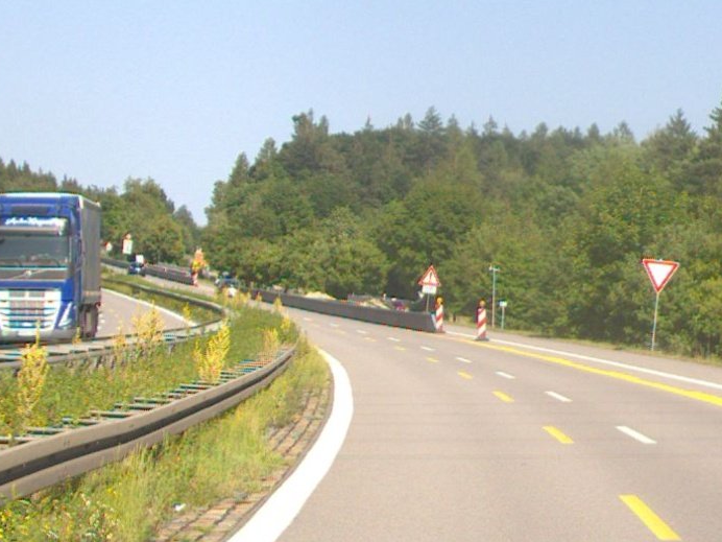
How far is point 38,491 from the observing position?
18.9 m

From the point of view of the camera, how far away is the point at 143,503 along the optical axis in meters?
22.7

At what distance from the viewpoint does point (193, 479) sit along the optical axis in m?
27.5

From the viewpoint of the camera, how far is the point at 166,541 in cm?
2324
